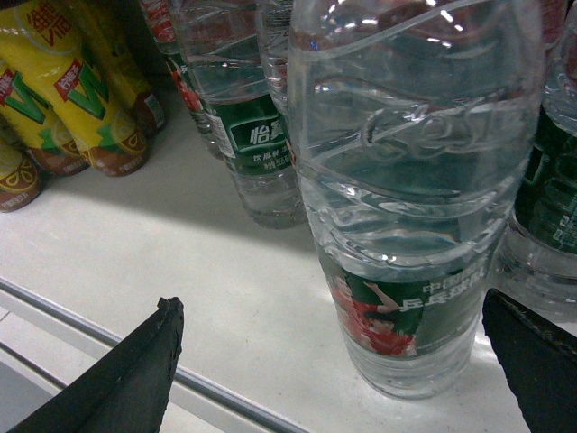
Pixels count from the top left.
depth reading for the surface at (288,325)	23.3 cm
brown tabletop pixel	can't see any brown tabletop
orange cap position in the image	orange cap not visible
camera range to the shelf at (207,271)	28.0 cm
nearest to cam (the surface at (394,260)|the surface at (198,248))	the surface at (394,260)
